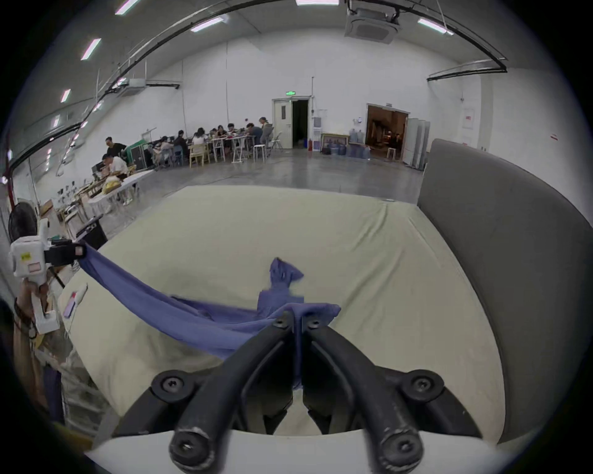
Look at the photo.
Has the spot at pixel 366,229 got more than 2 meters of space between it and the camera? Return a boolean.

False

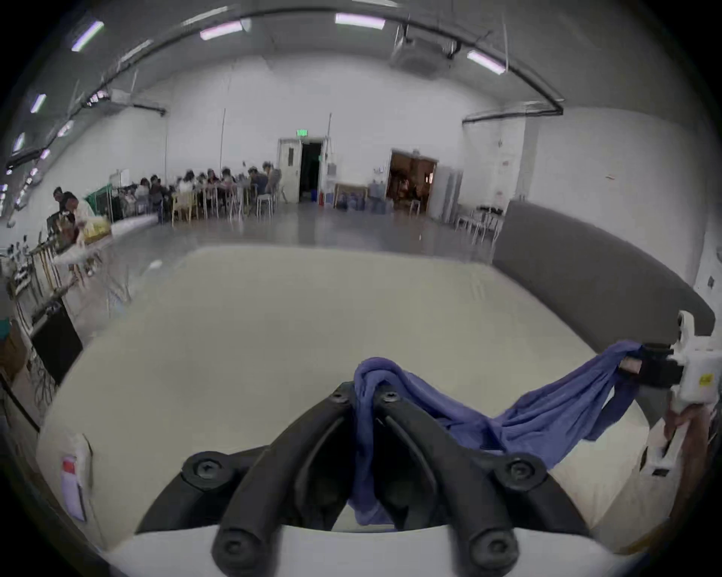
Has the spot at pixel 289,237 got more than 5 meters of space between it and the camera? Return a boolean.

False

